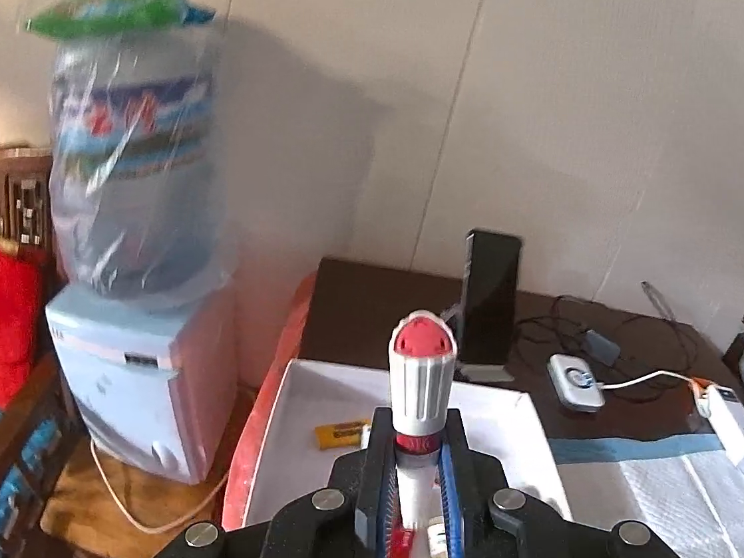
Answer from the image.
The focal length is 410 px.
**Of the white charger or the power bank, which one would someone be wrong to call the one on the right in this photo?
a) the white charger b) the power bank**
a)

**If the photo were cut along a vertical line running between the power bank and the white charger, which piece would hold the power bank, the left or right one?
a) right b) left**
a)

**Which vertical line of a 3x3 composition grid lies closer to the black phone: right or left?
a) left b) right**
b)

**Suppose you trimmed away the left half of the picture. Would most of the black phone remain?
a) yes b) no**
a)

